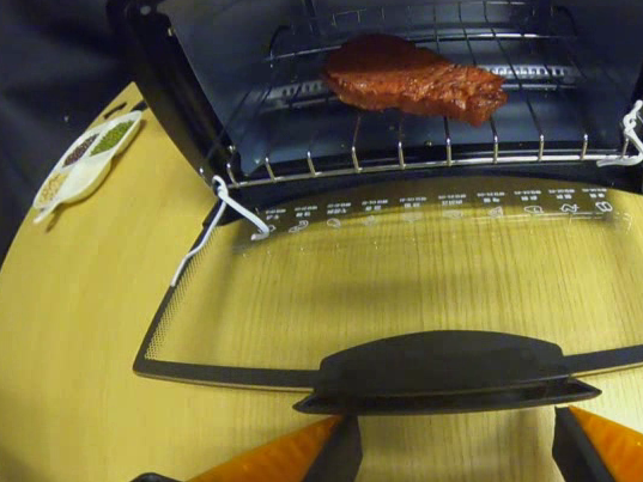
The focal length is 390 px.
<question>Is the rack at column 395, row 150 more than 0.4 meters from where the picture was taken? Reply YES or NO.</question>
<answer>NO.</answer>
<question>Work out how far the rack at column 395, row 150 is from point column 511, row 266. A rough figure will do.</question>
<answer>Around 0.10 meters.</answer>
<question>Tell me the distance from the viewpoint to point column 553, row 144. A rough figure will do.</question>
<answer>Around 0.18 meters.</answer>
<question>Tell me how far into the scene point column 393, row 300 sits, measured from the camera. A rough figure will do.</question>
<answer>Around 0.20 meters.</answer>
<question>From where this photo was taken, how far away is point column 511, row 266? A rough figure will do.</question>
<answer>Around 0.19 meters.</answer>
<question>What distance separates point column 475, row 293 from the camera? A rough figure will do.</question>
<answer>Around 0.18 meters.</answer>
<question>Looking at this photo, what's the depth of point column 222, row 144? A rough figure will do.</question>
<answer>Around 0.23 meters.</answer>
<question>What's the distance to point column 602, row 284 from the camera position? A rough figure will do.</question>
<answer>Around 0.16 meters.</answer>
